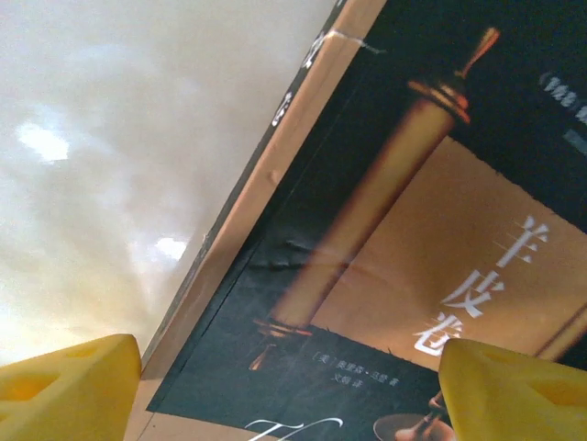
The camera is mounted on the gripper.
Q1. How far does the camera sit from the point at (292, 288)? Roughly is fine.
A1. 9 centimeters

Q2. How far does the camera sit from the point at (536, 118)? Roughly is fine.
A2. 8 centimeters

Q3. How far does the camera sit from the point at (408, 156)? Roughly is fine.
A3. 8 centimeters

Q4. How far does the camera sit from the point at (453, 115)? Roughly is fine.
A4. 7 centimeters

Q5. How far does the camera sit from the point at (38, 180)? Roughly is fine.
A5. 8 centimeters

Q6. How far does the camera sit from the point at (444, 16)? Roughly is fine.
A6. 7 centimeters

